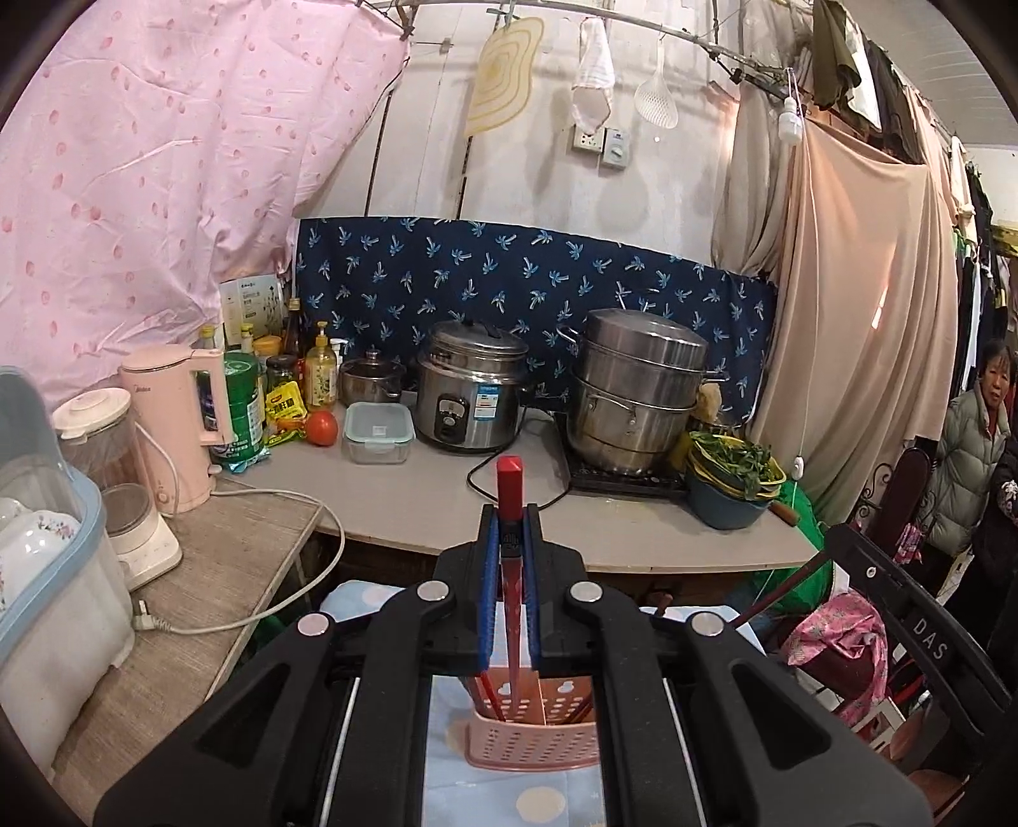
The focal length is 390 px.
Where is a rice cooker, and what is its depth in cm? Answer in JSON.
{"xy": [471, 395], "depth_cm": 81.1}
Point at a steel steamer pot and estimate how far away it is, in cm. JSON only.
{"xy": [637, 389], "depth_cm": 72.8}
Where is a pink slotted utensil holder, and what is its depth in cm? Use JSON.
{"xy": [535, 745], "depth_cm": 25.9}
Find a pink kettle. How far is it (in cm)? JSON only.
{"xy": [185, 427], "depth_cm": 44.3}
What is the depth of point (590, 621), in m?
0.071
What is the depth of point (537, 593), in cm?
8.1
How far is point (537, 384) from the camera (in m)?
1.146
